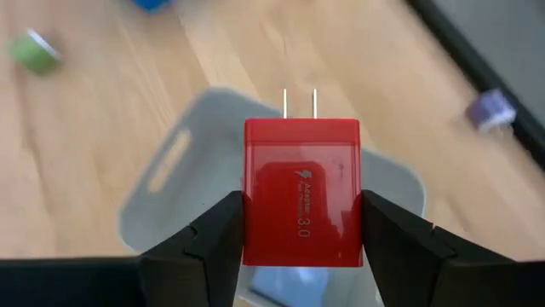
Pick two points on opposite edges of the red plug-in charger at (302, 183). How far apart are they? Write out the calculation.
Actual size ≈ 5.2 cm
Opposite edges: (302, 118), (302, 265)
Size in the image = 265 - 118 = 147 px
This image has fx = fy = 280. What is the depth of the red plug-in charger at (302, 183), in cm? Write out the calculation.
Depth = focal length × actual size / size in the image = 280 × 5.2 / 147 = 9.9 cm
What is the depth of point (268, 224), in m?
0.097
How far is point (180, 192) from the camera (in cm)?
26.4
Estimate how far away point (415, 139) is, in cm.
31.0
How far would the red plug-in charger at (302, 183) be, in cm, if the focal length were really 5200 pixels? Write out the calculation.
Depth = focal length × actual size / size in the image = 5200 × 5.2 / 147 = 183.9 cm
